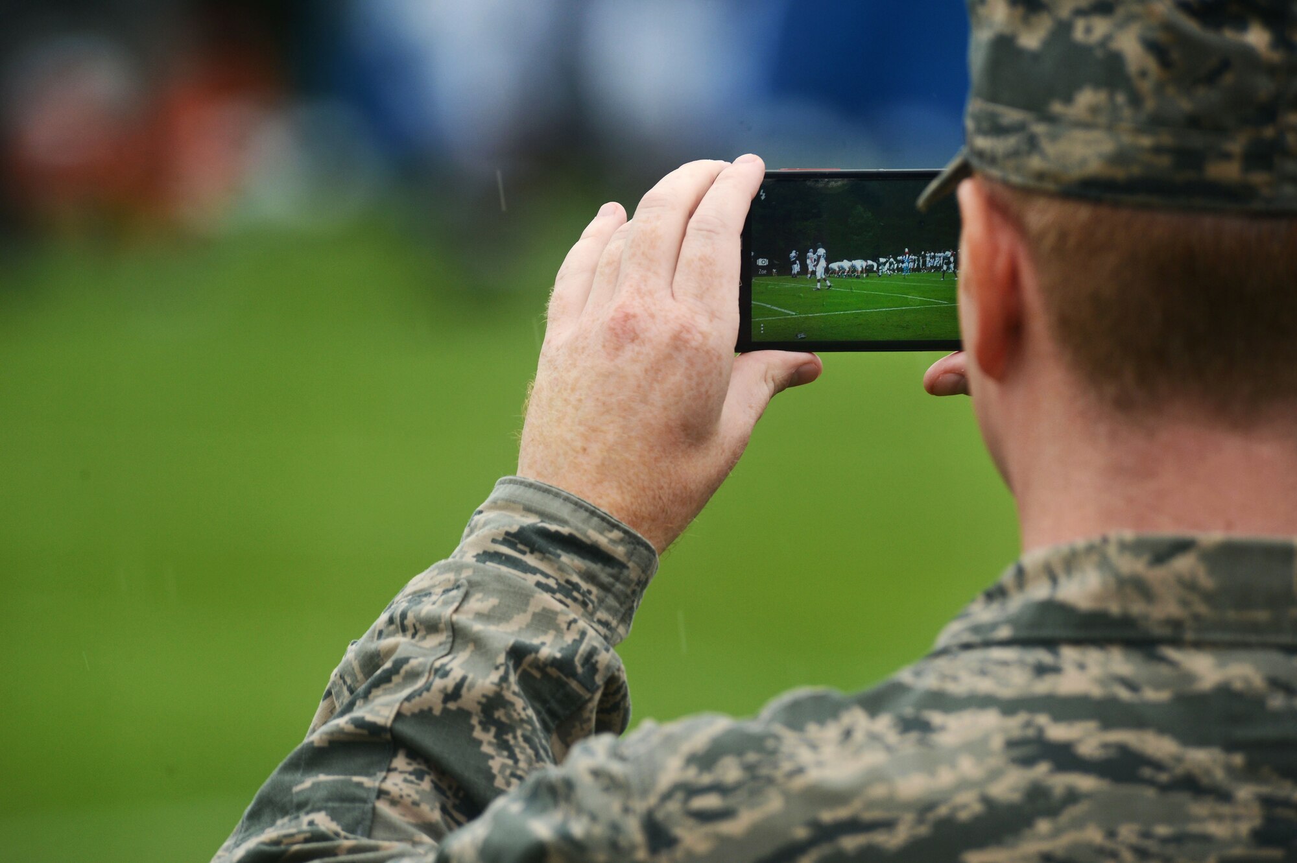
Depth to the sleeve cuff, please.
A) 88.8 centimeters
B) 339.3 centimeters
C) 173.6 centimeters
A)
